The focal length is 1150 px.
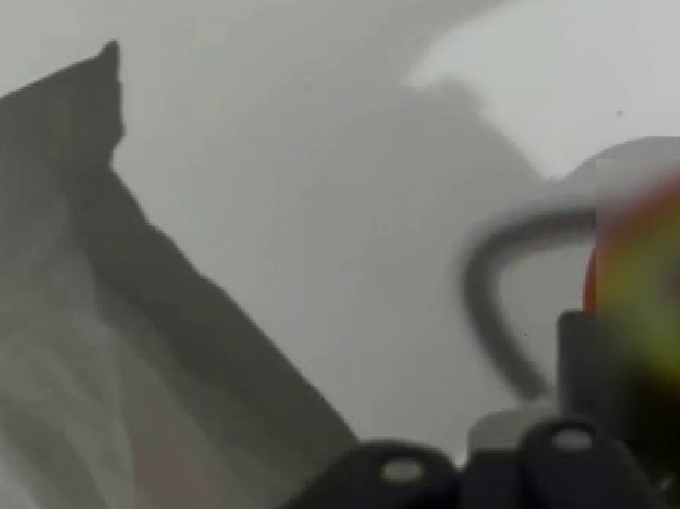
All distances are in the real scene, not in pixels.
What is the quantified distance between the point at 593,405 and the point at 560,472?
19 mm

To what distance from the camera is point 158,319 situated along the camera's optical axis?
25.7 centimetres

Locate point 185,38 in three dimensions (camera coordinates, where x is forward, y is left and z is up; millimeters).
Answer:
(238, 30, 44)

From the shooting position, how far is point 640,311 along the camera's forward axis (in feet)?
0.54

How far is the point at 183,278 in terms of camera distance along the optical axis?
25.3 centimetres

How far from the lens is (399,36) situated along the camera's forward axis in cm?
22.8

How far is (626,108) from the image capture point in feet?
0.72

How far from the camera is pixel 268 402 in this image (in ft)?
0.84

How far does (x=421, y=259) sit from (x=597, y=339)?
91 millimetres

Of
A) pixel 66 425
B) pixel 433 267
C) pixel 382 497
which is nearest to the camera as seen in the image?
pixel 382 497

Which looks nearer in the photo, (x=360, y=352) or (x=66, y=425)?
(x=66, y=425)

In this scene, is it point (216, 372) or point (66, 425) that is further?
point (216, 372)

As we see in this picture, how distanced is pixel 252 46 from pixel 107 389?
7.3cm

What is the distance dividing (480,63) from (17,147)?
0.10 m

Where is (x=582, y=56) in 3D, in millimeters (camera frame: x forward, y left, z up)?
(220, -47, 39)

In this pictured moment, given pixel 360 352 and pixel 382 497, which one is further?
pixel 360 352

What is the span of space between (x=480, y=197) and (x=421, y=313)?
2.8 centimetres

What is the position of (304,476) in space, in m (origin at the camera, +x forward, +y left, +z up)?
(0.255, 0.007, -0.048)

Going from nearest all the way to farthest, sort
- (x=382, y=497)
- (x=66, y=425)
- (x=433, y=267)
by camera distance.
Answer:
(x=382, y=497) → (x=66, y=425) → (x=433, y=267)

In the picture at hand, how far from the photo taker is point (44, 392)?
204 mm

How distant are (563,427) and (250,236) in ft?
0.43

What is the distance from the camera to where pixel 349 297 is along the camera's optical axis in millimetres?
245

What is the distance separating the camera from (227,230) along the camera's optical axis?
0.812ft
